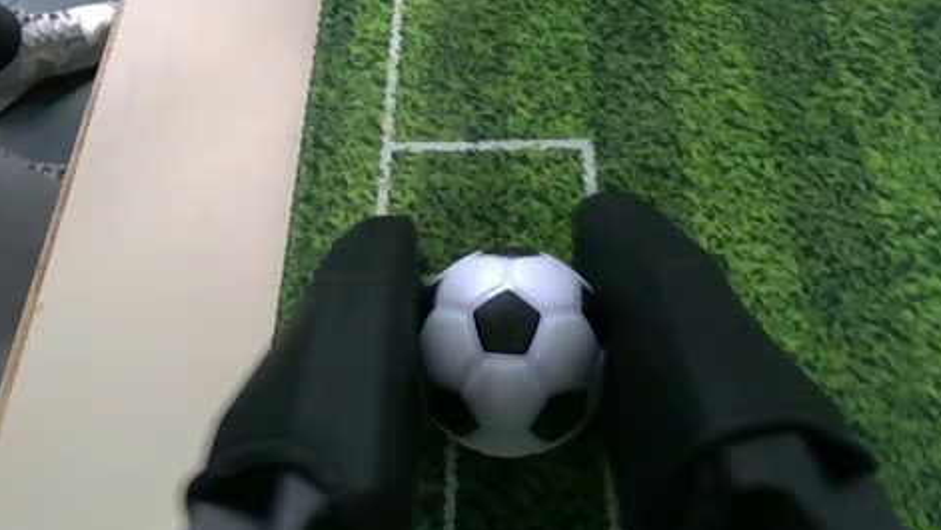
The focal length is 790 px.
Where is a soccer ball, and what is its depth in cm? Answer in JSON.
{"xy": [512, 349], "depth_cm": 7.7}
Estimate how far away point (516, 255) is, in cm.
8.3
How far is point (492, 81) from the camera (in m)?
0.121
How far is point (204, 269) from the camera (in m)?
0.110
